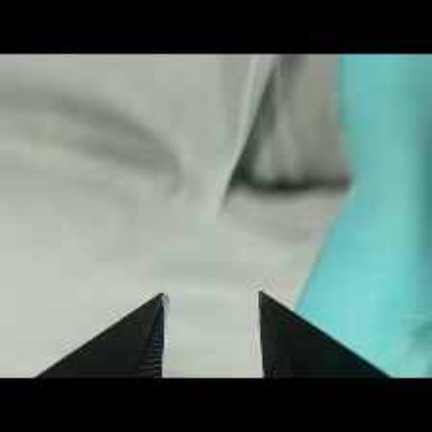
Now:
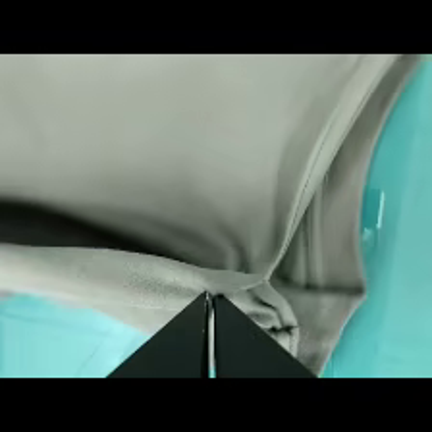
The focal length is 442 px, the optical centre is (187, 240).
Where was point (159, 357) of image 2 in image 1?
on the gripper
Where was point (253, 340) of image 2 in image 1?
on the gripper
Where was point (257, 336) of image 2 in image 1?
on the gripper
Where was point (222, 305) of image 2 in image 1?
on the gripper
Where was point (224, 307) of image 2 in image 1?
on the gripper
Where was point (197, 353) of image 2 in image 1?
on the gripper
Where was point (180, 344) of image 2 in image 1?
on the gripper
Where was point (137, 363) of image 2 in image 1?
on the gripper
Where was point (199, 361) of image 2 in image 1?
on the gripper
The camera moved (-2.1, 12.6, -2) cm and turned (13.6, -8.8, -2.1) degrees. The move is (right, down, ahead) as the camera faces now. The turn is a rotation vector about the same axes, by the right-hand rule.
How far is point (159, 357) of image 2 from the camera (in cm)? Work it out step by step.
Match in image 1: it moves with the camera, so can't triangulate
Estimated depth ~ 11.3 cm
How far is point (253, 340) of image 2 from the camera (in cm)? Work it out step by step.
Match in image 1: it moves with the camera, so can't triangulate
Estimated depth ~ 12.5 cm
